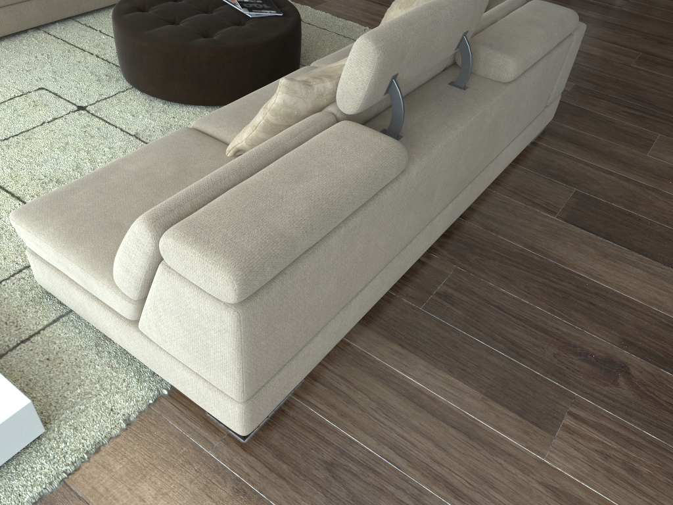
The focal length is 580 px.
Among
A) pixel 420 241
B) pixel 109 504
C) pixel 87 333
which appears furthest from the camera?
pixel 420 241

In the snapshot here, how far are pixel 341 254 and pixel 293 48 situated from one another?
1983 millimetres

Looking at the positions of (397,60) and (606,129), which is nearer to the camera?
(397,60)

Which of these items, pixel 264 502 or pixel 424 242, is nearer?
pixel 264 502

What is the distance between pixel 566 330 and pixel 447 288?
0.46 m

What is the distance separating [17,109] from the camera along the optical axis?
2.98m

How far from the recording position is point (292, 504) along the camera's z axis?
62.9 inches

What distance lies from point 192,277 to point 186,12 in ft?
7.86

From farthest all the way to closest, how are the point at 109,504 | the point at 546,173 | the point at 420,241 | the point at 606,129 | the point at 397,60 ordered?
the point at 606,129
the point at 546,173
the point at 420,241
the point at 397,60
the point at 109,504

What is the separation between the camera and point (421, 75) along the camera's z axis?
7.21 ft

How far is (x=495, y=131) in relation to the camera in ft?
7.87

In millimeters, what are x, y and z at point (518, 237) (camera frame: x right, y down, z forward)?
(794, -68, 2548)

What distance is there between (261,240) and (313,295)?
32 centimetres

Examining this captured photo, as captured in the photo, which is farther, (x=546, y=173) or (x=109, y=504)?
(x=546, y=173)

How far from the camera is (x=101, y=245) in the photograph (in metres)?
1.74

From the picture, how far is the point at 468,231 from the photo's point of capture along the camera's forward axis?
100 inches

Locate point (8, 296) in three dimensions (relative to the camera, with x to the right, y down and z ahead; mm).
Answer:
(-1151, 156, 2043)

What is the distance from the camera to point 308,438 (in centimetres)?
175

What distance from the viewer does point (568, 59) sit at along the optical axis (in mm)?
2914

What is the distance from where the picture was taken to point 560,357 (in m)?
2.06

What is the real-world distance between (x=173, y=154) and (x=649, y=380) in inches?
73.1

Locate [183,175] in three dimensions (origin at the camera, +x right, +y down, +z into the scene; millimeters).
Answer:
(-533, -269, 2033)

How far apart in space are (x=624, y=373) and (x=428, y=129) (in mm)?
1090
